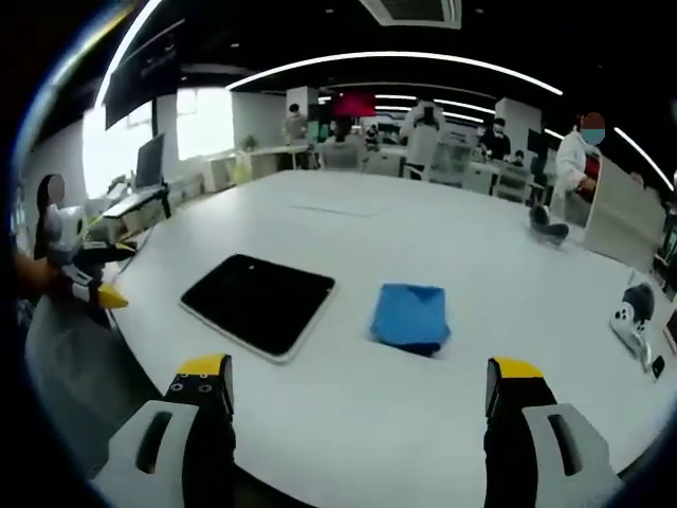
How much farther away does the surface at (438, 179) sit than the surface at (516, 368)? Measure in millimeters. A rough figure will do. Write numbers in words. One thousand eight hundred fifty-five millimetres.
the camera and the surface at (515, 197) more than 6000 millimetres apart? No.
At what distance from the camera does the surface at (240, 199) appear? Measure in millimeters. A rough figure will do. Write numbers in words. Seven hundred seventy-three millimetres.
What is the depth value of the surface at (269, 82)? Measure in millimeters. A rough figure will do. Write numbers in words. Four thousand four hundred fifty-five millimetres.
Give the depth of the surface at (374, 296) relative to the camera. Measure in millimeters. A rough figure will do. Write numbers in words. Three hundred twenty-seven millimetres.
